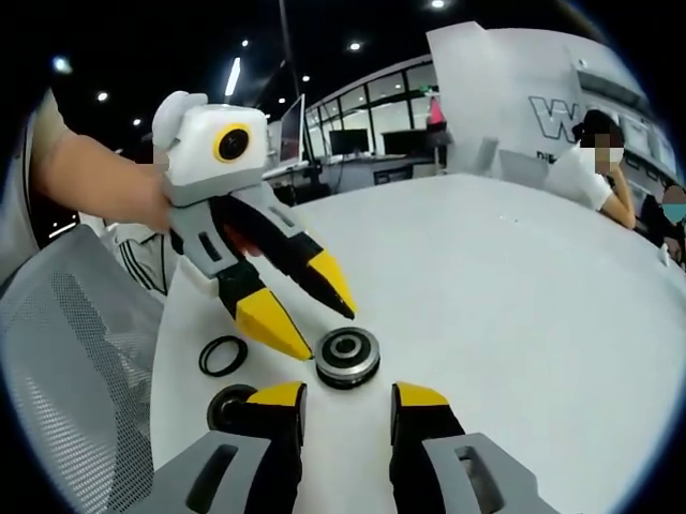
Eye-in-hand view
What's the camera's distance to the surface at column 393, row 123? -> I'd say 3.022 m.
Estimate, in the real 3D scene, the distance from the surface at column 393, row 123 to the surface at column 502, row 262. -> Roughly 3.705 m in a straight line.
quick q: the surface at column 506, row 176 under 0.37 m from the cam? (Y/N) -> N
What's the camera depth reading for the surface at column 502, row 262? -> 0.235 m, roughly.
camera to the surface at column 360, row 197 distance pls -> Its depth is about 0.596 m.
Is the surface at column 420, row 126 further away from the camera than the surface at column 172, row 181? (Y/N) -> Y
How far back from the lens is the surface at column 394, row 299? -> I'd say 0.207 m.
